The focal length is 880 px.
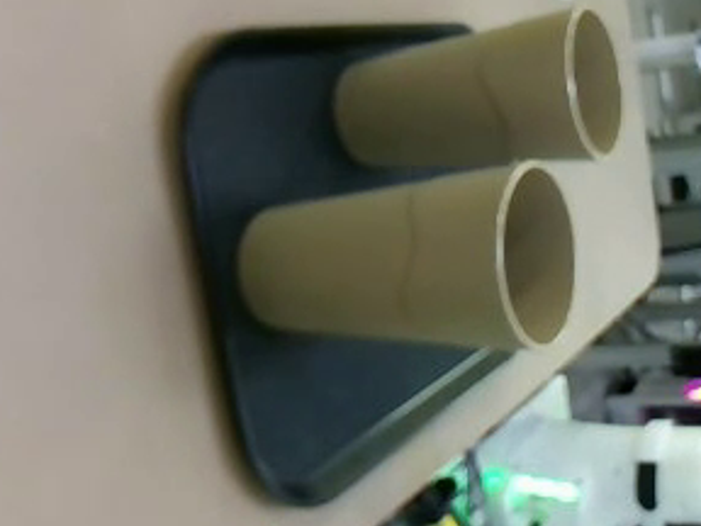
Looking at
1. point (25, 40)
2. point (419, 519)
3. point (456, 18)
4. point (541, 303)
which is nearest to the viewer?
point (25, 40)

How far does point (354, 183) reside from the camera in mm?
548

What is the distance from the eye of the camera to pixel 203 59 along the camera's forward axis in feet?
1.43

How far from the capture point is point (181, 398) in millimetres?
430

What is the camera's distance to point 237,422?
1.470ft

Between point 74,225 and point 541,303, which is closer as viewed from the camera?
point 74,225

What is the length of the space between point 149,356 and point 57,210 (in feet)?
0.28

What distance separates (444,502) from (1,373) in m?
0.56

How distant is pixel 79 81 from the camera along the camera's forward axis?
385mm

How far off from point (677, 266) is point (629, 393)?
0.63 m

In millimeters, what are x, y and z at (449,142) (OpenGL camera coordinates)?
(54, 66, -487)

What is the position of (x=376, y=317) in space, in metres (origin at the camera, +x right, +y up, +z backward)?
(0.011, -0.025, -0.411)

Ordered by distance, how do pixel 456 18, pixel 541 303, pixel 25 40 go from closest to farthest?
pixel 25 40 → pixel 541 303 → pixel 456 18

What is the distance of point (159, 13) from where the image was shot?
1.388 feet

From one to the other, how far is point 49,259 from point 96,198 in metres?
0.04

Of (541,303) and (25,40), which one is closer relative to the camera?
(25,40)

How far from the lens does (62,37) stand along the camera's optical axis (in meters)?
0.38

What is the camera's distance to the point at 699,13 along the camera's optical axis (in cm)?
359.8

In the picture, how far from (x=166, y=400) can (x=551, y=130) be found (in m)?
0.23

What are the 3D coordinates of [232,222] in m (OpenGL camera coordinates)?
(-0.062, 0.020, -0.460)

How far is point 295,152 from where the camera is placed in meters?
0.50

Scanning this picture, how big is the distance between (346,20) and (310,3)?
3.7 cm
